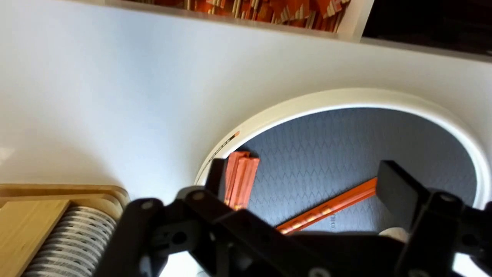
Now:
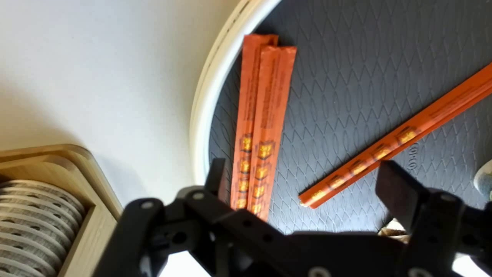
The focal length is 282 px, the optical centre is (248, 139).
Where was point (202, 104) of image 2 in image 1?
[202, 179]
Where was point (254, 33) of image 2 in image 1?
[236, 151]
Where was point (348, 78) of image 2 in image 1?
[290, 176]
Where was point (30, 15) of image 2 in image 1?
[113, 121]
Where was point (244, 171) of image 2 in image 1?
hidden
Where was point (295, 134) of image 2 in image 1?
[257, 201]
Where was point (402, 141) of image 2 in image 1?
[323, 213]
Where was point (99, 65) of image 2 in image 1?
[145, 148]
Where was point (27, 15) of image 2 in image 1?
[112, 121]
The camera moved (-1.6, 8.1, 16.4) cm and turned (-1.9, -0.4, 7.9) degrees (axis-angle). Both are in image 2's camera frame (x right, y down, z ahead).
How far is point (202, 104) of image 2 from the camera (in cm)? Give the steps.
In image 1: (202, 179)
Lens distortion: small
Corrected for the turn = (202, 179) rotated by (1.9, 0.4, -7.9) degrees = (209, 175)
Shift in y = 175 − 104 = 71 px
Pixels from centre = 175 − 139 = 36 px
Depth = (focal length × move down − pixels from centre × move ahead) ÷ shift = (282 × 8.1 − 36 × 16.4) ÷ 71 = (2284.2 − 590.4) ÷ 71 = 1693.8 ÷ 71 = 23.9 cm
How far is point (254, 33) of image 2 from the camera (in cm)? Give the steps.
In image 1: (236, 151)
Lens distortion: small
Corrected for the turn = (236, 151) rotated by (1.9, 0.4, -7.9) degrees = (239, 143)
Shift in y = 143 − 33 = 110 px
Pixels from centre = 143 − 139 = 4 px
Depth = (focal length × move down − pixels from centre × move ahead) ÷ shift = (282 × 8.1 − 4 × 16.4) ÷ 110 = (2284.2 − 65.6) ÷ 110 = 2218.6 ÷ 110 = 20.2 cm
